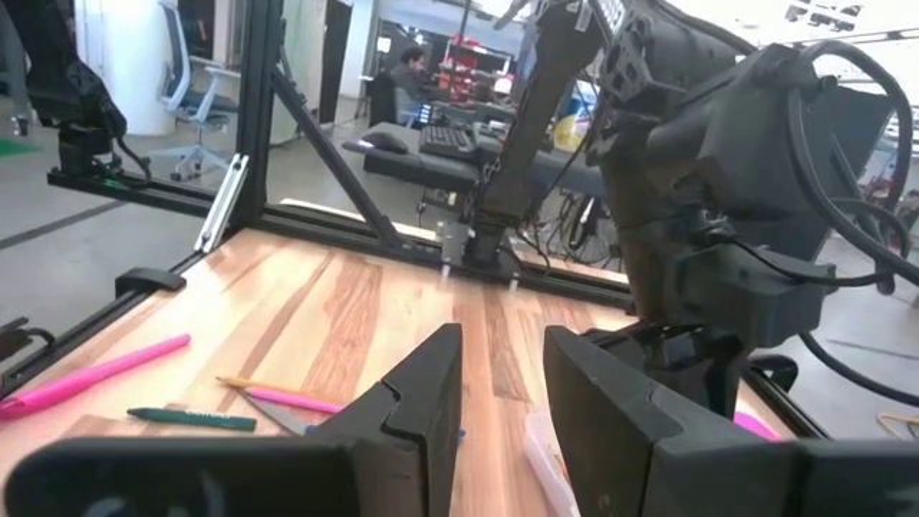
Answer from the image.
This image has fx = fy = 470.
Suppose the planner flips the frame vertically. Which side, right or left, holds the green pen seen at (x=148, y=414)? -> Left
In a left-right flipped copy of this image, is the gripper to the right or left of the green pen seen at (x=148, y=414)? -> Left
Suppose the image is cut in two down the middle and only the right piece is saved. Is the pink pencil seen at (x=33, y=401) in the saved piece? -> No
